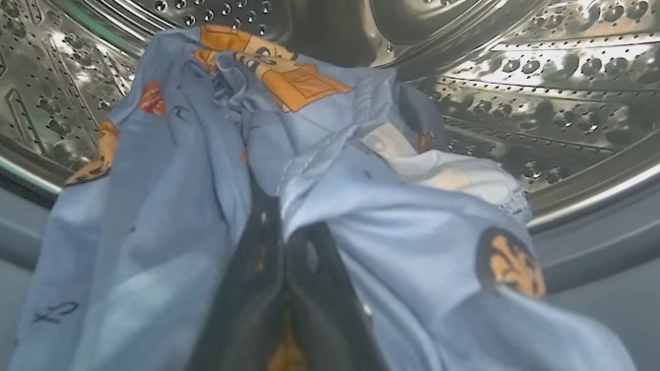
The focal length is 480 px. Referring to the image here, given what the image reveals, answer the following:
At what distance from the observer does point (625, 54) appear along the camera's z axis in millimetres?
313

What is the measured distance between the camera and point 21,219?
13.0cm

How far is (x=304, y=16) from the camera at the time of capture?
39.2cm

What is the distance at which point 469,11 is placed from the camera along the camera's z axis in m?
0.404

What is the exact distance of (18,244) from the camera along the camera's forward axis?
125 millimetres

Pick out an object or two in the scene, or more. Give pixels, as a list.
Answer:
- light blue bear-print clothes (143,231)

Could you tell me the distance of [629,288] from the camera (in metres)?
0.154

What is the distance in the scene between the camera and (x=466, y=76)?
39.6cm

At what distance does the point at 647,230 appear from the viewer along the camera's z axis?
16.2 centimetres
